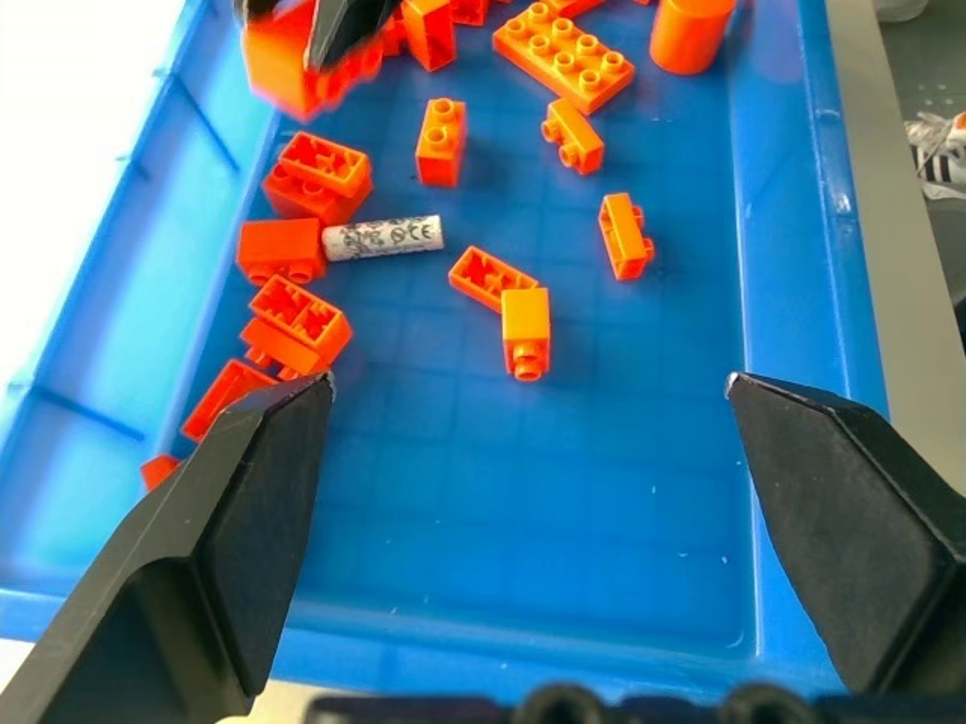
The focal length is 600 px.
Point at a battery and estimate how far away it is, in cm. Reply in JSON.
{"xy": [382, 237], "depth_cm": 21.9}
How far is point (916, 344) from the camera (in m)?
0.212
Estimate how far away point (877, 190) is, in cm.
23.6
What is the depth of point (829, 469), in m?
0.073
